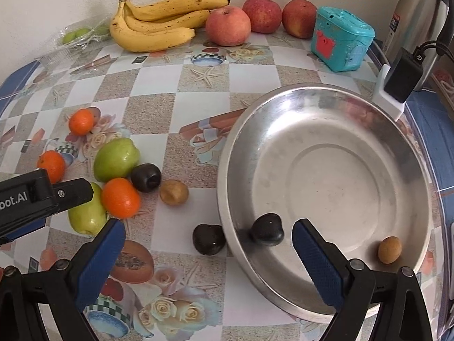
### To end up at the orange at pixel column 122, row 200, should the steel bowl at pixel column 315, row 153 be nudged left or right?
left

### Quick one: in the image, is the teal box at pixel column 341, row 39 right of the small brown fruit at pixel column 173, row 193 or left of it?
right

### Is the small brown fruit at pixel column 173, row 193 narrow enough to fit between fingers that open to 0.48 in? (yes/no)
no

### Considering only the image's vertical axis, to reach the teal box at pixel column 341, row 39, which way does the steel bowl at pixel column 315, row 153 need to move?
up

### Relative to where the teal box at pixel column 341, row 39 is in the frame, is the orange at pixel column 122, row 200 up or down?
down

